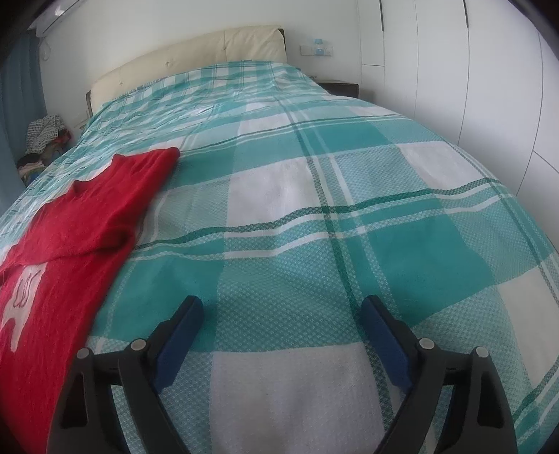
(1) Roughly how much farther back than the surface at column 229, row 359 is the surface at column 318, row 222? Measure in millimeters. A rough figure will do.
Solution: 63
(2) How far away from the viewer does the surface at column 444, row 318 sit? Measure in millimeters. A rough figure will do.
Solution: 79
(3) Let me know the depth of the surface at column 226, row 164. Measure in millimeters. A rough figure will do.
Solution: 222
(4) So how far away from us is the surface at column 244, row 206 in this picture? Measure in millimeters. A rough figure will do.
Solution: 171
(5) How long would a straight line from the surface at column 229, row 359 to the surface at column 244, row 206 be? Measure in millimeters. A rough figure will do.
Solution: 116
(6) is the camera less than 63 millimeters away from the surface at column 206, row 311
(yes/no)
Solution: No.
(7) From the camera, how far is the surface at column 239, row 172? Measure in millimeters. A rough figure will do.
Solution: 206
